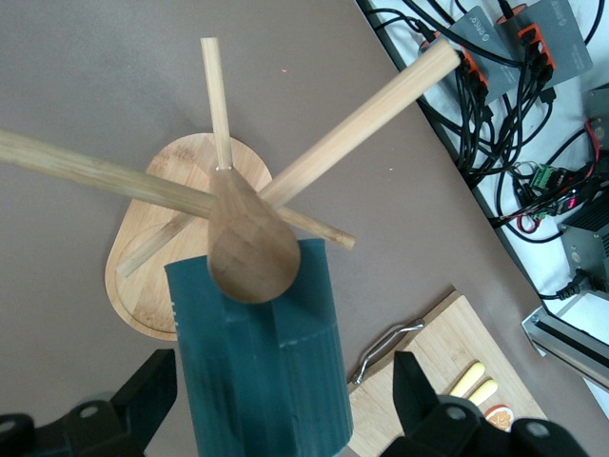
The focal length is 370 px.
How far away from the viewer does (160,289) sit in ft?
1.217

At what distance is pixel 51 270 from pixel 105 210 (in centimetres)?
7.7

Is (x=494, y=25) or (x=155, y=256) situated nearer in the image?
(x=155, y=256)

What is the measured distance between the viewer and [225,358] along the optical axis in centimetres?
13.5

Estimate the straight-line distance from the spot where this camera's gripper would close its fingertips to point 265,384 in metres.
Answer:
0.030

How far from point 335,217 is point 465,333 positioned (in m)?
0.240

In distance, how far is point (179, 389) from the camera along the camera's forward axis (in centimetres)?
41.2

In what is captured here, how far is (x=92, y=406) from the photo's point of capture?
106 millimetres

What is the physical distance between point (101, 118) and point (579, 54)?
484 millimetres

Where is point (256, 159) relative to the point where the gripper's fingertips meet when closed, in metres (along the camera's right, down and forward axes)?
(-0.040, -0.134, 0.198)

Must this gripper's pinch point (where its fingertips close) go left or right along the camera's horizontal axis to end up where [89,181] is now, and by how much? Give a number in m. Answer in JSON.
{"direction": "left", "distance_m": 0.058}

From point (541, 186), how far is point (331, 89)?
30.1 cm

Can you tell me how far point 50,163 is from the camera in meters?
0.109

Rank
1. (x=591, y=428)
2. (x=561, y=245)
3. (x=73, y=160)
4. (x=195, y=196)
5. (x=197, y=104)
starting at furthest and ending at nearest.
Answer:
(x=591, y=428)
(x=561, y=245)
(x=197, y=104)
(x=195, y=196)
(x=73, y=160)

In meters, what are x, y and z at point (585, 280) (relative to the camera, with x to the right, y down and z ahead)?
(0.389, 0.067, 0.511)

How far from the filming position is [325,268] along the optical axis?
165 mm

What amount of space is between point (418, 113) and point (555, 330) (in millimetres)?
352

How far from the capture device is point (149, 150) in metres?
0.346

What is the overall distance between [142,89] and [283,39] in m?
0.140

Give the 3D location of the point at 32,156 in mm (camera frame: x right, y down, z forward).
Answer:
(-80, -22, 107)

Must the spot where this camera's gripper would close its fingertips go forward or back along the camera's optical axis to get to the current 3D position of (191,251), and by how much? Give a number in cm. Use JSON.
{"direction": "forward", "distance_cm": 20.5}

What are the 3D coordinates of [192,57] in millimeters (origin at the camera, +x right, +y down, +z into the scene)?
(-105, -160, 336)

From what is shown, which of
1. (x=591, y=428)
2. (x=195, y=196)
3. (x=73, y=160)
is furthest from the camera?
(x=591, y=428)

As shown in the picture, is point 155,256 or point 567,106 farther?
point 567,106

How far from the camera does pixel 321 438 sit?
0.147m

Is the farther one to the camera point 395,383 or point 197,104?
point 197,104

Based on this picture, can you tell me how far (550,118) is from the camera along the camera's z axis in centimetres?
45.9
